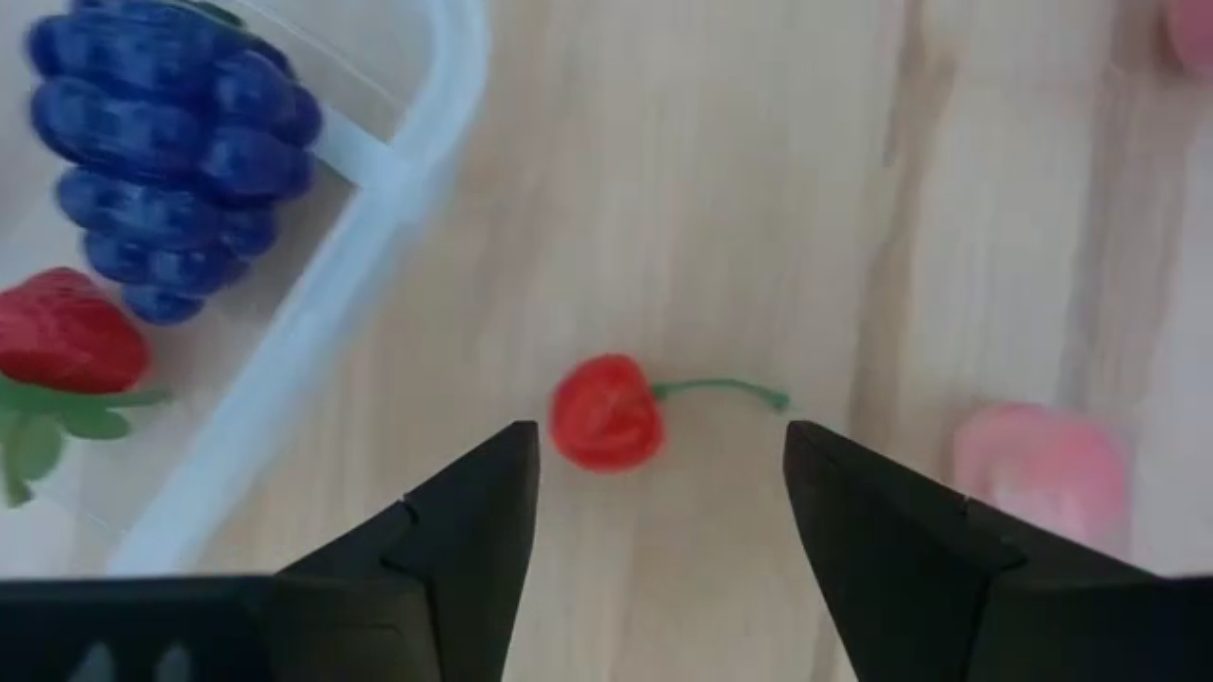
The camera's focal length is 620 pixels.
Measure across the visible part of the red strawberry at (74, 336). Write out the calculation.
Actual size ~ 2.8 cm
Edge pixels: (74, 271), (74, 391)
Size in pixels = 391 - 271 = 120 px
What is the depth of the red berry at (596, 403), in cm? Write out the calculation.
Actual size ~ 2.5 cm
Edge pixels: (578, 366), (629, 467)
Size in pixels = sqrt((629 - 578)**2 + (467 - 366)**2) = 113 px
Distance from the camera = focal length * actual size / size in pixels = 620 * 2.5 / 113 = 13.7 cm
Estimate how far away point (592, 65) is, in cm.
15.1
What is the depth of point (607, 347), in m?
0.149
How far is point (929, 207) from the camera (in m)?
0.146
